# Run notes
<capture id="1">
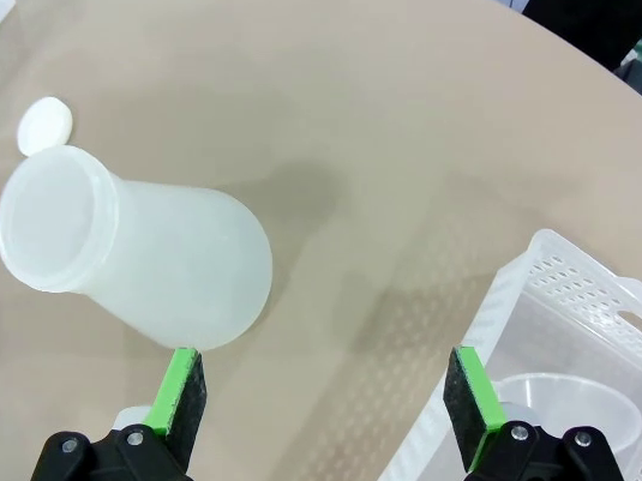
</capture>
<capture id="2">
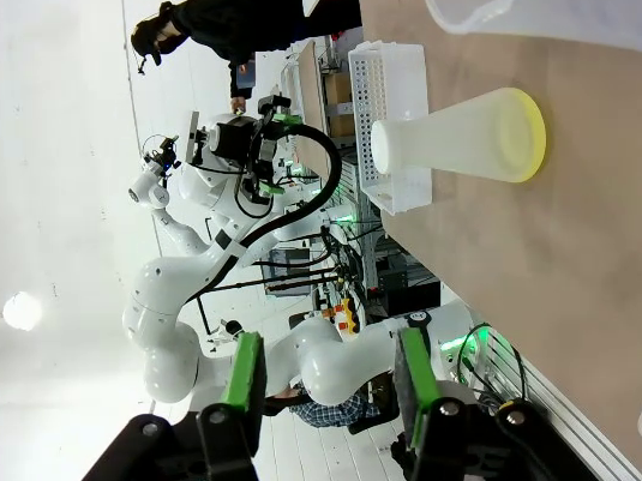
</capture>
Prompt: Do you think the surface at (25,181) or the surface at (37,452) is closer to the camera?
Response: The surface at (37,452)

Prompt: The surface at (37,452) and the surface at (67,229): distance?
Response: ~245.6 centimetres

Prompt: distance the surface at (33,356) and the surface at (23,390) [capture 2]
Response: ~72.9 centimetres

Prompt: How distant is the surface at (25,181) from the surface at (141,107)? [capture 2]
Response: ~161.5 centimetres

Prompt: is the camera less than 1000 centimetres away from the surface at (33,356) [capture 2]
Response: Yes

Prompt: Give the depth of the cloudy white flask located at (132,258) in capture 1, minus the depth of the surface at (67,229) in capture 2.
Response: -419.6 centimetres

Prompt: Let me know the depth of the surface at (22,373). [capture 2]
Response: ~418.4 centimetres

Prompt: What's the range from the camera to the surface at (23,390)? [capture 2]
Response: ~387.7 centimetres

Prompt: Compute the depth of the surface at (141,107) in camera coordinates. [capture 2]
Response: ~400.6 centimetres

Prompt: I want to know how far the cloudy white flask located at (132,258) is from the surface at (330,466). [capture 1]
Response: ~19.7 centimetres

